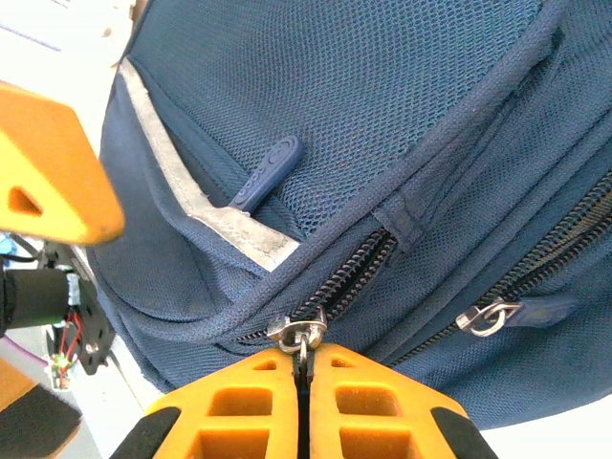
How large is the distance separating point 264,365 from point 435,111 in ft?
0.22

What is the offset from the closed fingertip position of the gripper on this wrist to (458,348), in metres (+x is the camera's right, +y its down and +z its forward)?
(0.046, 0.003, 0.019)

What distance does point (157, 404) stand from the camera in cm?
6.4

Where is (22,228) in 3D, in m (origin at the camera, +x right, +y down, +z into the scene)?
(-0.056, 0.000, 0.074)

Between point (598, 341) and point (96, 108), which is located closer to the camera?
point (598, 341)

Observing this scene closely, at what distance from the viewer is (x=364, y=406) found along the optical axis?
72 mm

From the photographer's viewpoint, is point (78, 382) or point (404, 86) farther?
point (78, 382)

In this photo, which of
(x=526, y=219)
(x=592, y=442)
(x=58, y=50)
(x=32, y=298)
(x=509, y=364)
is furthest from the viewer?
(x=58, y=50)

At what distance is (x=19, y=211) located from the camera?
0.243 feet

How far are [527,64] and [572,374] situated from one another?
3.42 inches

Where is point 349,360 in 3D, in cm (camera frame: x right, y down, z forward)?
(1.0, 2.9, 8.1)

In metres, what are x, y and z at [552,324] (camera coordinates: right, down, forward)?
(0.071, 0.028, 0.107)

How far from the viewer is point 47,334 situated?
1.521ft

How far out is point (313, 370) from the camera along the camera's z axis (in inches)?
2.99

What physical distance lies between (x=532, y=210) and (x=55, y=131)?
0.365 feet

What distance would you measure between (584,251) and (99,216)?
0.383ft

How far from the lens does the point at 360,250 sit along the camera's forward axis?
0.09 m

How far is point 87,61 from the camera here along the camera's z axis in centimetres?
39.8

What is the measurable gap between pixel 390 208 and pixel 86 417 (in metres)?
0.46

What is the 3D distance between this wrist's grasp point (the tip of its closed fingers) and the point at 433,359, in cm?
4.5

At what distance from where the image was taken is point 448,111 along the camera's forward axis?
82 millimetres

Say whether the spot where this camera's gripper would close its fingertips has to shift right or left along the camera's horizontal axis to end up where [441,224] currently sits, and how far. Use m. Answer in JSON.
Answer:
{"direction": "right", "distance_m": 0.034}

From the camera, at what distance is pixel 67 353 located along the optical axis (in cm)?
42.6

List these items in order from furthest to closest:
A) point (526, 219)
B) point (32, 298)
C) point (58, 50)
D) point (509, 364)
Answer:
1. point (58, 50)
2. point (32, 298)
3. point (509, 364)
4. point (526, 219)

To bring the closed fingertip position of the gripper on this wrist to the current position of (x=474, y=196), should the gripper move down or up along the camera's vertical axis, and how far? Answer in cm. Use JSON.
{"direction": "up", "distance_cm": 4.1}

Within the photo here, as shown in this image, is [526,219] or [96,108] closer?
[526,219]

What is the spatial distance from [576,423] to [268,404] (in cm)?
15.6
